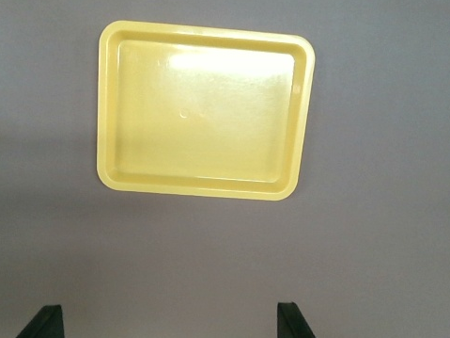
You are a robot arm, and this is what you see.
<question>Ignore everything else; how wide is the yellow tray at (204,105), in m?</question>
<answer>0.332 m</answer>
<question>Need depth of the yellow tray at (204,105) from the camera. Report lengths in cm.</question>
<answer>60.0 cm</answer>
